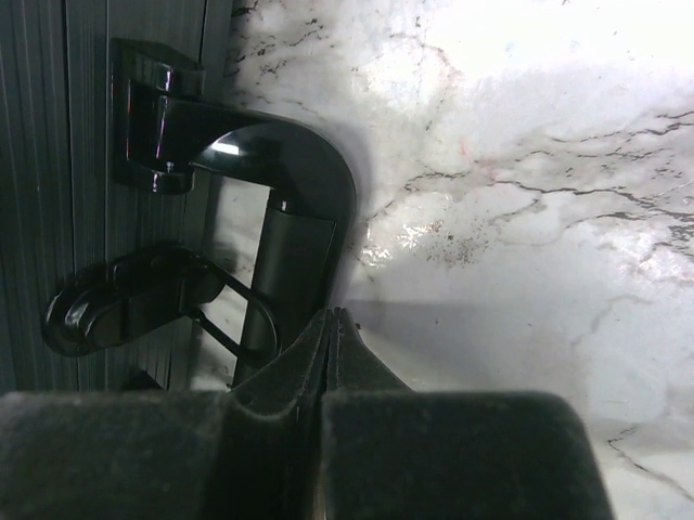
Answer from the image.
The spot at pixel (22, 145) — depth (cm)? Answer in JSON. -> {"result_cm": 9.3}
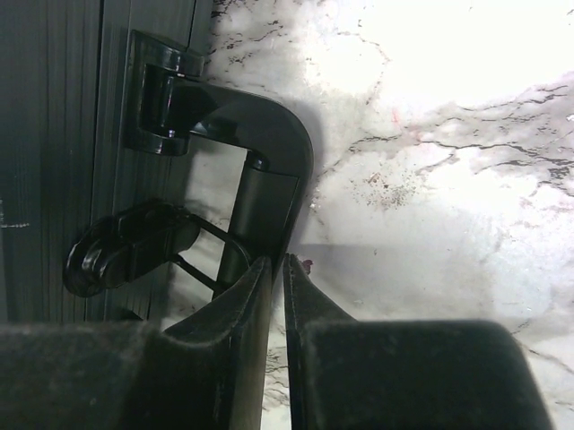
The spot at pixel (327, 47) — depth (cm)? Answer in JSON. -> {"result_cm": 13.4}
